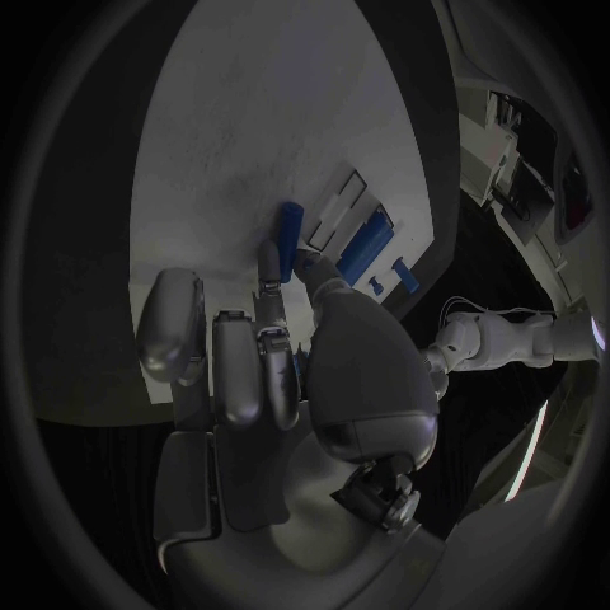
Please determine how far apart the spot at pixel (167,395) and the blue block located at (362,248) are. 29.8 centimeters
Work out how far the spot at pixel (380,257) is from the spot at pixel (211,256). 18.8 centimeters
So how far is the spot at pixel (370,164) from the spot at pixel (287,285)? 11.4 centimeters
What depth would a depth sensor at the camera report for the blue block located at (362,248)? 13.4 centimeters
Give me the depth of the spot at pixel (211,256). 10.7 centimeters
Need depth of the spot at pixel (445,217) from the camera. 24.0 centimeters
